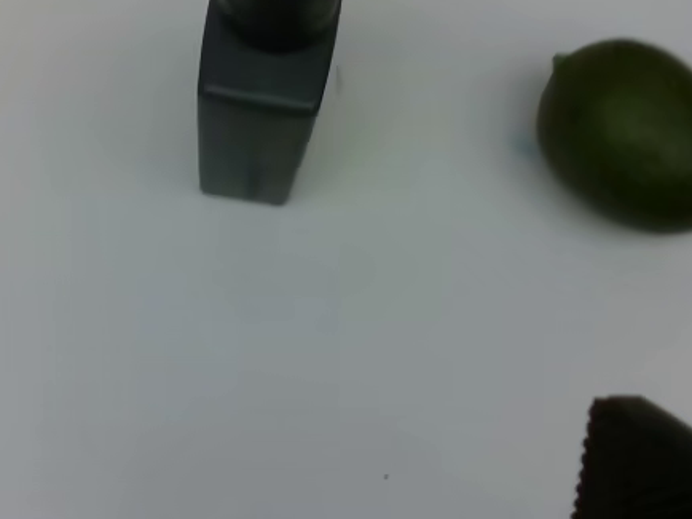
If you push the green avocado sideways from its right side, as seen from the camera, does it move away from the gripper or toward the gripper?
Toward the gripper.
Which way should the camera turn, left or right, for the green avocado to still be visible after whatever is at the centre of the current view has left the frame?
Right.
